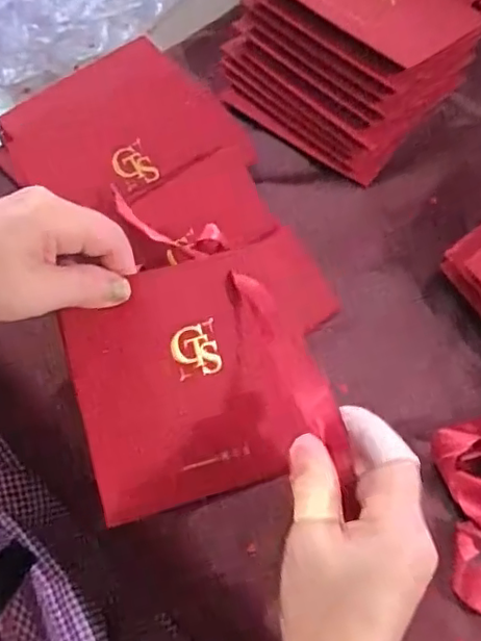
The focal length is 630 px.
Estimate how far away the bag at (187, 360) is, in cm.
36.6
